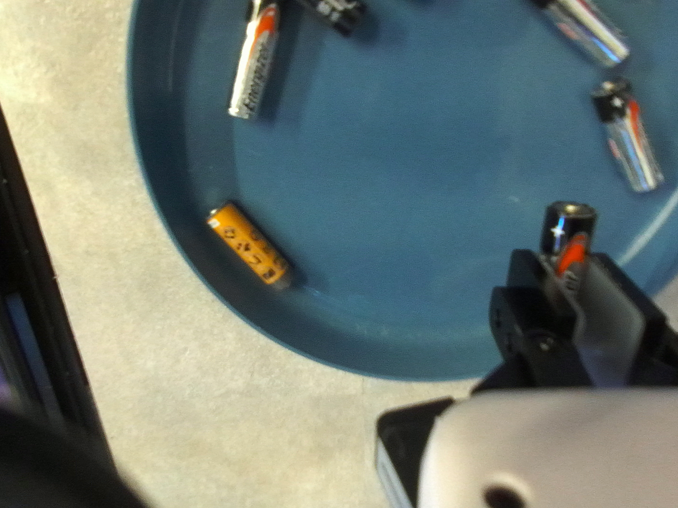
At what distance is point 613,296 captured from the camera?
12.8 cm

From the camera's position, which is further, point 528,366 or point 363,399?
point 363,399

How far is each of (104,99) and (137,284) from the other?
91 mm

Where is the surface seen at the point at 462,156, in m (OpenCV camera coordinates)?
(0.055, -0.044, 0.222)

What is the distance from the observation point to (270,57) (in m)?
0.194

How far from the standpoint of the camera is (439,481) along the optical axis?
2.65 inches

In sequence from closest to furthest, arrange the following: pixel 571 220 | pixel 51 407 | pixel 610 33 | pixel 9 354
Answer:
1. pixel 571 220
2. pixel 610 33
3. pixel 9 354
4. pixel 51 407

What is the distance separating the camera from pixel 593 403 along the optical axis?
7.5cm

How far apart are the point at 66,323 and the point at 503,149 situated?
23.7 cm

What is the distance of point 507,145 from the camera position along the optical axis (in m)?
0.219

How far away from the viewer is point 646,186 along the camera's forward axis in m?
0.217

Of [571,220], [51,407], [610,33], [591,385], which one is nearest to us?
[591,385]

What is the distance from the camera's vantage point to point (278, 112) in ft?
0.699

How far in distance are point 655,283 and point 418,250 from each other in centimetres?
11.0

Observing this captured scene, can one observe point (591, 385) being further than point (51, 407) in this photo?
No

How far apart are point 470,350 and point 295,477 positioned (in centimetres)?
14.3

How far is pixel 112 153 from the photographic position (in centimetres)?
22.5

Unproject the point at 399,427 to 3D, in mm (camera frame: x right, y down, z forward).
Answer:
(12, 35, 100)

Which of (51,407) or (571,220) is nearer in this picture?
(571,220)

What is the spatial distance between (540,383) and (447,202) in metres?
0.141

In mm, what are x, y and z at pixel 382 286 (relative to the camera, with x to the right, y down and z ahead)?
(22, 16, 251)

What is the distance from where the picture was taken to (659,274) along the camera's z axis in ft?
0.747

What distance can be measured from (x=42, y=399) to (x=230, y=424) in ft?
0.352
